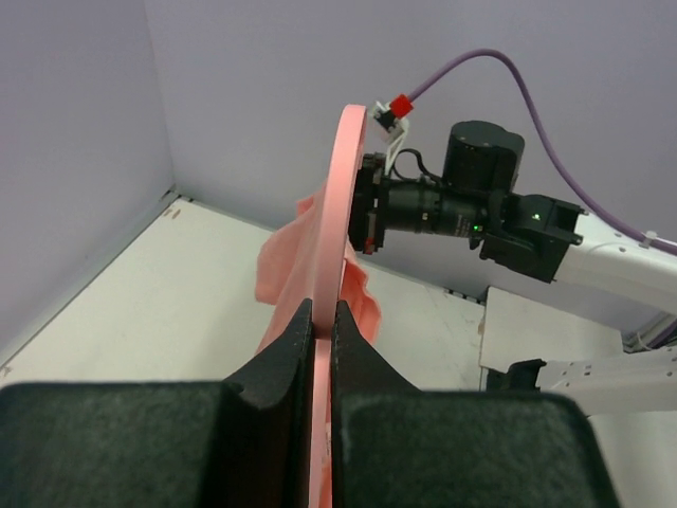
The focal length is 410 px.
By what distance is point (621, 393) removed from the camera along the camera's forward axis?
0.456 m

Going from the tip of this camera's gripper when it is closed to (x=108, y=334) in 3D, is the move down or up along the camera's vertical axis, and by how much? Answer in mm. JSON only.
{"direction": "down", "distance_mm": 102}

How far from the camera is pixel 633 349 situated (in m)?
0.798

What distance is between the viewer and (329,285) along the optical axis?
12.2 cm

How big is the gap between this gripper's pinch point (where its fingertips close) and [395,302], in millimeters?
668

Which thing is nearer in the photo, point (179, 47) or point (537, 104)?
point (537, 104)

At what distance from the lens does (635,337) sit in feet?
2.628

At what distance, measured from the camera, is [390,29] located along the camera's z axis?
23.64 inches

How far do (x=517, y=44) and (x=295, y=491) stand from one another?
64.0 centimetres

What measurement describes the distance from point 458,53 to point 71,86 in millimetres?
576

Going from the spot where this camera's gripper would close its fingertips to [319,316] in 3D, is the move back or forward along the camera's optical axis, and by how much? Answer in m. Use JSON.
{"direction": "back", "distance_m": 0.023}

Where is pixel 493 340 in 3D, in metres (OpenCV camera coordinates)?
(0.276, 0.155, 0.767)

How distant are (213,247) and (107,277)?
19.6 centimetres

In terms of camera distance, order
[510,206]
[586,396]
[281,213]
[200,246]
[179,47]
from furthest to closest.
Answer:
[281,213] > [200,246] > [179,47] > [586,396] > [510,206]

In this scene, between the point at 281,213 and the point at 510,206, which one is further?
the point at 281,213

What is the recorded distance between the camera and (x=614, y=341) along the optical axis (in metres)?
0.805

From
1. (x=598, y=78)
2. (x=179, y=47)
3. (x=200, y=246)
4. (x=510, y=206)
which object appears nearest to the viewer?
(x=510, y=206)

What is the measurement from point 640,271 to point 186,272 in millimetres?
697

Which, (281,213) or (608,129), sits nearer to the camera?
(608,129)

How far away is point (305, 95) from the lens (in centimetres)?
71.2

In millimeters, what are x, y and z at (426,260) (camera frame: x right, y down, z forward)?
(171, 8, 865)

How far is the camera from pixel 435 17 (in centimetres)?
57.3

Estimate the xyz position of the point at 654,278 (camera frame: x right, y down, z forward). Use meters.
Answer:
(0.282, 0.020, 0.371)

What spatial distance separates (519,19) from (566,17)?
0.056m

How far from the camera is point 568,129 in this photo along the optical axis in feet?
2.007

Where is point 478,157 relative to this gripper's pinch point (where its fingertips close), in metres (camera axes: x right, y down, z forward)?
(0.134, -0.119, 0.240)

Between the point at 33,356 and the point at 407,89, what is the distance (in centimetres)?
71.1
